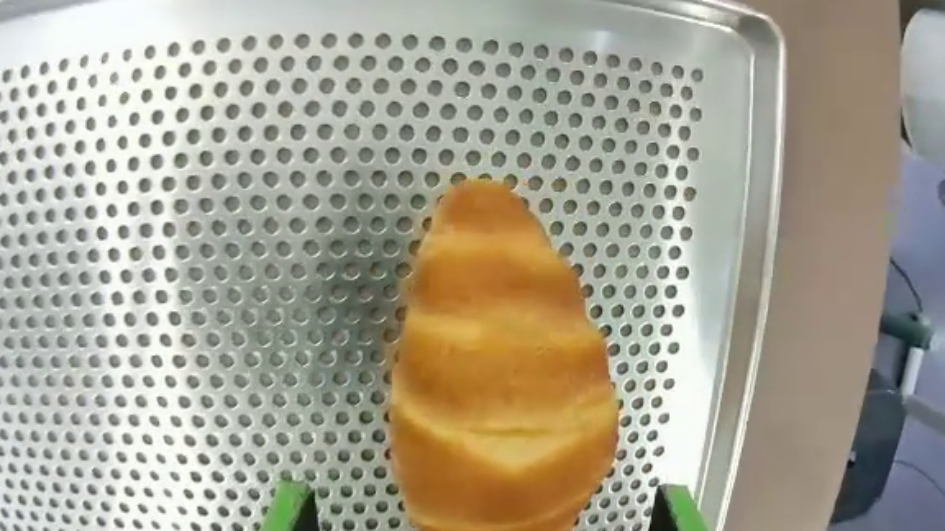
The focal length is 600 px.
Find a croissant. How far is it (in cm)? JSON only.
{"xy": [501, 400], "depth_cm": 15.0}
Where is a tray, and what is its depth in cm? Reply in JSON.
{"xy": [173, 169], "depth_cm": 15.9}
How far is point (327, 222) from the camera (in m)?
0.17
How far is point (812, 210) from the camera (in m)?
0.21
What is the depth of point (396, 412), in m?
0.16
